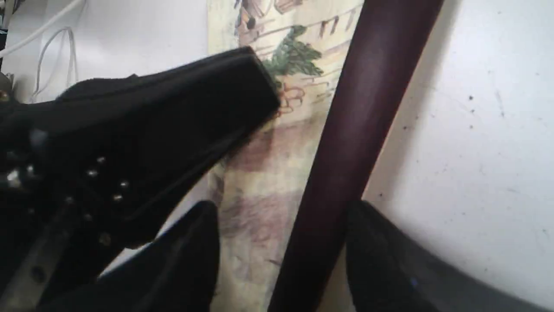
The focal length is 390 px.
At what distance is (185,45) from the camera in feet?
0.88

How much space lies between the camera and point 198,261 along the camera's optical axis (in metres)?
0.10

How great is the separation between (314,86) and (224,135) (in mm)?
39

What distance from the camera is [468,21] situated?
109 mm

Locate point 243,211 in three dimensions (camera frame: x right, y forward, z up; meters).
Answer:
(-0.013, 0.154, -0.030)

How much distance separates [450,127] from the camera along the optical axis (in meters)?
0.11

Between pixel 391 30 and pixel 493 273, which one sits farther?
pixel 391 30

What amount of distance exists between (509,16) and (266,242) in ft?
0.35

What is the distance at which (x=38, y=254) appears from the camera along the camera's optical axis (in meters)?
0.10

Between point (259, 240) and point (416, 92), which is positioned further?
point (259, 240)

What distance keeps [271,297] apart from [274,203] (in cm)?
3.5

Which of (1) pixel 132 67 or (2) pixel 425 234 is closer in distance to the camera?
(2) pixel 425 234

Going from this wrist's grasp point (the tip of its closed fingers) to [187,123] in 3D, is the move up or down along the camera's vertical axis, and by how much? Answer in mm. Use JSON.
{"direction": "up", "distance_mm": 33}

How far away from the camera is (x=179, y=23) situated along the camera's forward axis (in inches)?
10.97

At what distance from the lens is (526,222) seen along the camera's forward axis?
0.10m

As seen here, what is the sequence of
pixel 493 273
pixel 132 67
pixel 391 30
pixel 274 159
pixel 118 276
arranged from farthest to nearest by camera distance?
pixel 132 67, pixel 274 159, pixel 391 30, pixel 493 273, pixel 118 276

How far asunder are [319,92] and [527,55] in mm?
65

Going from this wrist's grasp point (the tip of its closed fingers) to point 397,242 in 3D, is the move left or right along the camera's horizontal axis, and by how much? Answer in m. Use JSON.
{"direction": "right", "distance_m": 0.027}

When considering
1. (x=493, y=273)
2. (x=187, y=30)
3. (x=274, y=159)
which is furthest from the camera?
(x=187, y=30)

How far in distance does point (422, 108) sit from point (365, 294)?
5.6cm

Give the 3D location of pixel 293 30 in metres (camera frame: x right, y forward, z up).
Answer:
(0.006, 0.144, 0.039)

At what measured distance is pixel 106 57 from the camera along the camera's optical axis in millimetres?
420

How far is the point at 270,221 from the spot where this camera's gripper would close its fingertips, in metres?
0.03

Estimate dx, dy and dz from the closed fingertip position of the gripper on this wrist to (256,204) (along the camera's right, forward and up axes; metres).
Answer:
(-0.009, 0.032, 0.003)

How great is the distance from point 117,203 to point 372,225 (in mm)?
71

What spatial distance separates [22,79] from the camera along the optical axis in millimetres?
972

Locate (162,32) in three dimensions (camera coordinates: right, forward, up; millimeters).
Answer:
(-88, 300, 79)
